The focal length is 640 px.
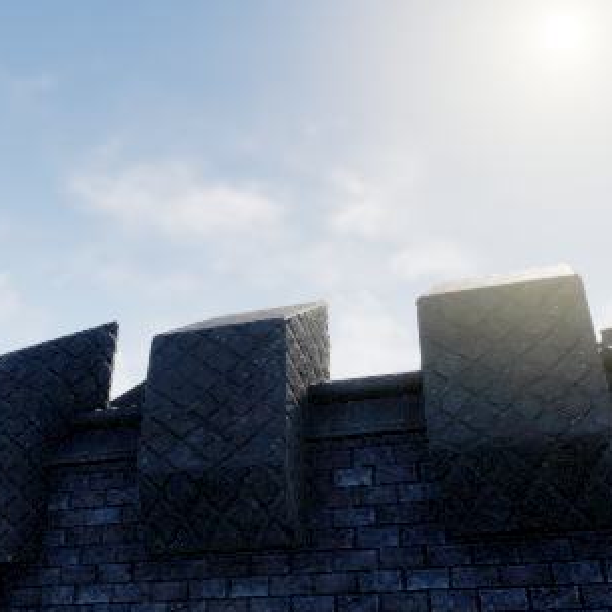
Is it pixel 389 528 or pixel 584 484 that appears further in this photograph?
pixel 389 528

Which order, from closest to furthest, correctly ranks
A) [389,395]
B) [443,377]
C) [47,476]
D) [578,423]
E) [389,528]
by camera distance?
1. [578,423]
2. [443,377]
3. [389,528]
4. [389,395]
5. [47,476]

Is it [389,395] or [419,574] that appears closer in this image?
[419,574]

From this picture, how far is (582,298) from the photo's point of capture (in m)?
4.99

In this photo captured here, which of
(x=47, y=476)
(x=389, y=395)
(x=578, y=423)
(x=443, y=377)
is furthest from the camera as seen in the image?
(x=47, y=476)

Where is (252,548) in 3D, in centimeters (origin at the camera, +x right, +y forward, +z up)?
(-39, 574, -188)

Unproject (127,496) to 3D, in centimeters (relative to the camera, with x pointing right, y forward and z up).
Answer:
(-160, 660, -167)

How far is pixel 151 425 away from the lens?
6106 mm

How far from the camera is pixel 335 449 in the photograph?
596 cm

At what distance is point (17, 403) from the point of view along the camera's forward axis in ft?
23.0

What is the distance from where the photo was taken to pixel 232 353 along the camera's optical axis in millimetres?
6012

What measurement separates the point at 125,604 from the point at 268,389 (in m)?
2.23

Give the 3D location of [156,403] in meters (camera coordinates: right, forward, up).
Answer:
(-1.30, 6.16, -0.80)

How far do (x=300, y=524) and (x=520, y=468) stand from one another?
1.87 metres

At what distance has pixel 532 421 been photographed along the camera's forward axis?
16.1 ft

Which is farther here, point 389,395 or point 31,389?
point 31,389

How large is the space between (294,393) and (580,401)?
2390 mm

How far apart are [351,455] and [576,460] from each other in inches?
75.0

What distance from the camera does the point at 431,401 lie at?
522cm

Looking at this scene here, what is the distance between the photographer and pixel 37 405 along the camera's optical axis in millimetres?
7065

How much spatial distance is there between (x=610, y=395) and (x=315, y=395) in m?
2.55

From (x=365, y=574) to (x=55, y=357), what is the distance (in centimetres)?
384

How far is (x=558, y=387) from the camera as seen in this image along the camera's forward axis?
4.89 metres
